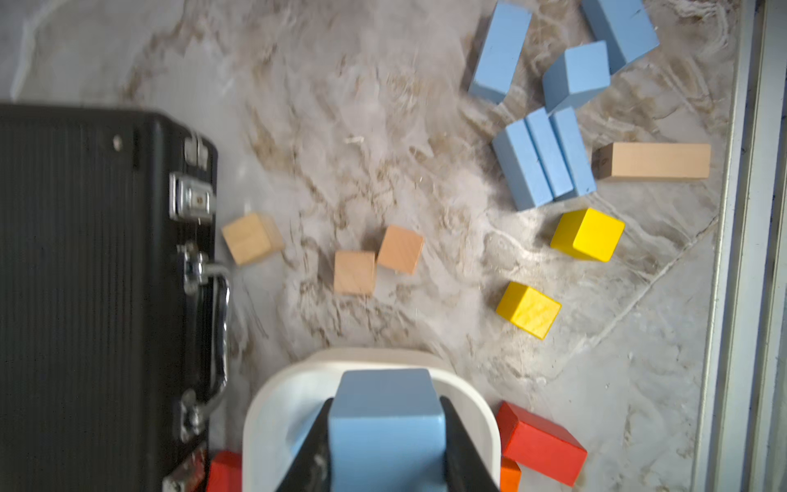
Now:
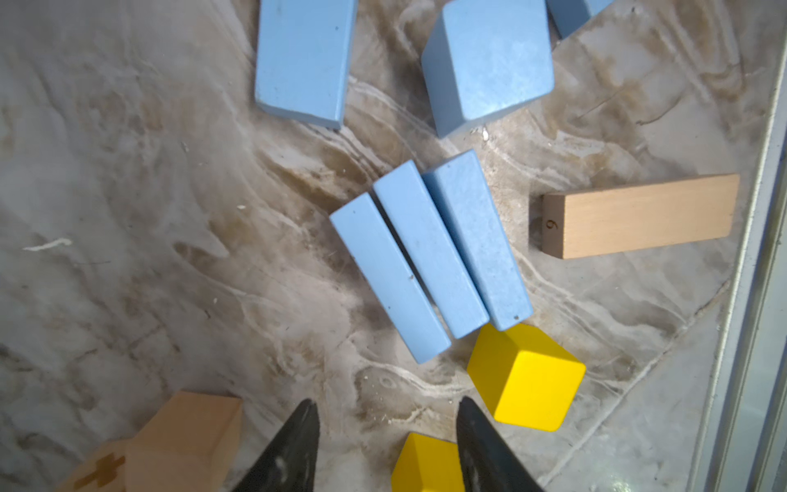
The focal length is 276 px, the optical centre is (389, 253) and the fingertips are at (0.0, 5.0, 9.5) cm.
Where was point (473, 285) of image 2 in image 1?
[566, 170]
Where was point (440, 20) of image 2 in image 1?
[562, 54]
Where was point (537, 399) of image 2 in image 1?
[596, 238]
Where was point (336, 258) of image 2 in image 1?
[486, 166]
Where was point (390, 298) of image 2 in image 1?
[526, 169]
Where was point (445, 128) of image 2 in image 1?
[553, 104]
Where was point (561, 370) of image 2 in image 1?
[610, 223]
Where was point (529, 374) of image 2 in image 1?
[593, 222]
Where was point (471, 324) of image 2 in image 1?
[564, 188]
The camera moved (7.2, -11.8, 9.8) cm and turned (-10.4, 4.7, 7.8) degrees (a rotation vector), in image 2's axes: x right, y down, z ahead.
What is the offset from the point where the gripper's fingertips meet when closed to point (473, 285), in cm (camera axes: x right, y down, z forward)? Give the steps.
In image 1: (566, 170)
Lens distortion: small
With the camera's turn undone = (566, 170) rotated by (10.4, -4.7, -7.8) degrees = (532, 94)
Shift in y = 94 - 285 = -191 px
Pixels from centre = 94 - 253 = -159 px
Depth = (focal length * move down - pixels from centre * move ahead) / shift = (276 * (-11.8) - (-159) * 9.8) / (-191) = (-3256.8 - (-1558.2)) / (-191) = -1698.6 / (-191) = 8.9 cm
Right of the camera = (x - centre x) * depth / focal length = (473 - 389) * 8.9 / 276 = 2.7 cm
Down from the camera = (y - centre y) * depth / focal length = (285 - 253) * 8.9 / 276 = 1.0 cm
From the fingertips = (right, down, depth) - fingertips = (2.7, 1.0, 8.9) - (0.0, 5.0, 9.5) = (2.7, -4.0, -0.6) cm
Between the fingers? no
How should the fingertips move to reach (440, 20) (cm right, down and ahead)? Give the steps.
In image 1: (562, 54)
Lens distortion: small
With the camera's turn undone = (562, 54) rotated by (10.4, -4.7, -7.8) degrees = (523, -47)
Shift in x = 523 - 440 = 83 px
Pixels from centre = 523 - 389 = 134 px
Depth = (focal length * move right - pixels from centre * move ahead) / shift = (276 * 7.2 - 134 * 9.8) / 83 = (1987.2 - 1313.2) / 83 = 674 / 83 = 8.1 cm
Right of the camera ~ 1.5 cm
Down from the camera ~ -6.4 cm
From the fingertips = (right, down, depth) - fingertips = (1.5, -6.4, 8.1) - (0.0, 5.0, 9.5) = (1.5, -11.4, -1.4) cm
Between the fingers? no
